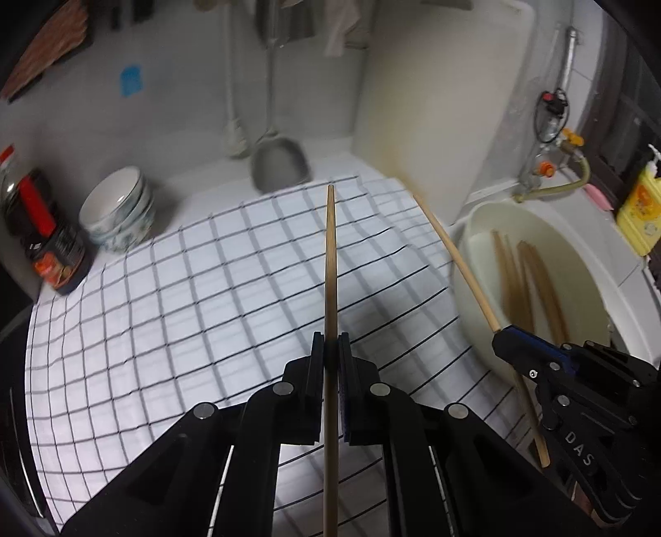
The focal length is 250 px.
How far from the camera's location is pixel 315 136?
0.443 metres

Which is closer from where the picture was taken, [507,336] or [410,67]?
[507,336]

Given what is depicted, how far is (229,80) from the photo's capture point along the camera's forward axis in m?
0.273

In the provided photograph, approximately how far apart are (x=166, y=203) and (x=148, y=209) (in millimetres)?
95

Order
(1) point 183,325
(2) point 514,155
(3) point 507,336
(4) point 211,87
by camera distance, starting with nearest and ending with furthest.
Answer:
(3) point 507,336 → (1) point 183,325 → (4) point 211,87 → (2) point 514,155

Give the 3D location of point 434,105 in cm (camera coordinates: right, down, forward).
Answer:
(15.7, -25.6, 29.4)

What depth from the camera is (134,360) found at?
0.208 m

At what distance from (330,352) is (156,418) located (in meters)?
0.210

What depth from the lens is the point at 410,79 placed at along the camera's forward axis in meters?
0.300

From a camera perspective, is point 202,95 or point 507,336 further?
point 202,95

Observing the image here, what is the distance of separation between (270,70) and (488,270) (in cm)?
44.4

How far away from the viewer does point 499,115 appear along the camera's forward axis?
22.4 cm

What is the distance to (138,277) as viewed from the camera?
262 millimetres

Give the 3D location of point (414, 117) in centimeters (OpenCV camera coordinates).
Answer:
(13.6, -25.5, 33.3)

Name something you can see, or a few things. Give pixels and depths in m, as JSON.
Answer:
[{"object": "checked cloth", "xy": [186, 289], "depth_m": 0.270}]

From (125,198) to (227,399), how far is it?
10.50 inches

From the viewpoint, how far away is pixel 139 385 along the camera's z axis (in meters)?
0.193

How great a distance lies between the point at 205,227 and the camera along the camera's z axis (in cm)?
31.0
